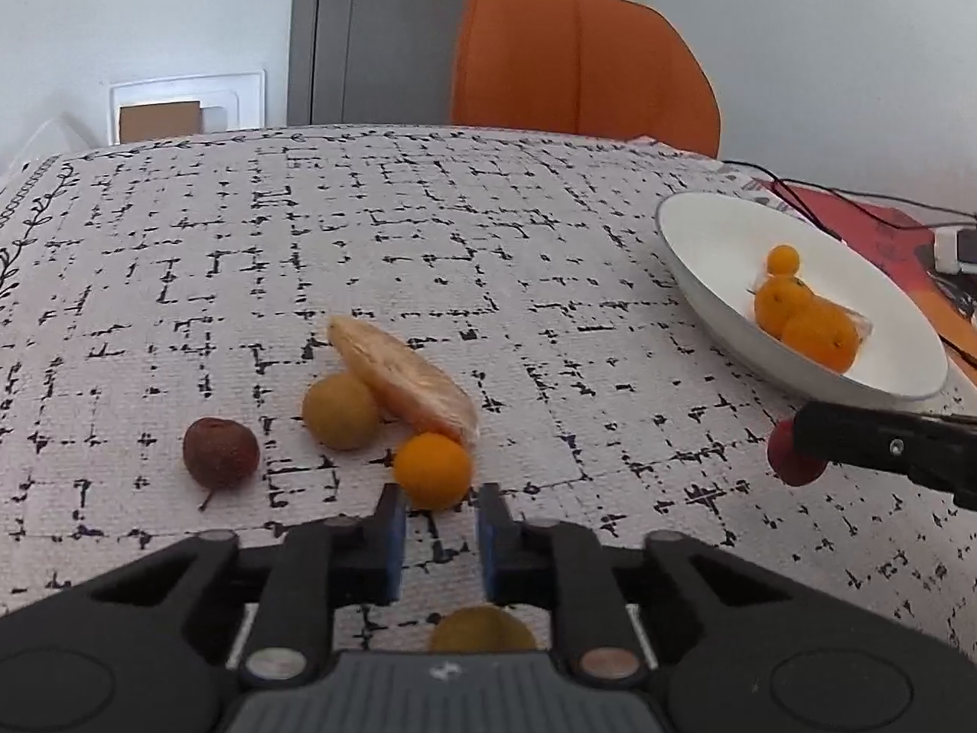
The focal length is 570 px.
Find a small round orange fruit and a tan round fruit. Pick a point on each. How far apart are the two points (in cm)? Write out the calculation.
Small round orange fruit: at (433, 470), depth ≈ 17.0 cm
Tan round fruit: at (341, 412), depth ≈ 18.5 cm
Offset in the image plane ≈ 3.4 cm
Depth offset = 18.5 - 17.0 = 1.5 cm
Straight-line distance = sqrt(offset in the image plane^2 + depth offset^2) = sqrt(3.4^2 + 1.5^2) = 3.7 cm
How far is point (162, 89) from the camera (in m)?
1.325
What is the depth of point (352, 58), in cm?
145.6
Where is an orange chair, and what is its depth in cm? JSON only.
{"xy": [581, 59], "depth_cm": 75.4}
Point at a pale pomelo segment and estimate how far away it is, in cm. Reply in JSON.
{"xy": [405, 388], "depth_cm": 18.4}
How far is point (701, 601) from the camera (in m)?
0.071
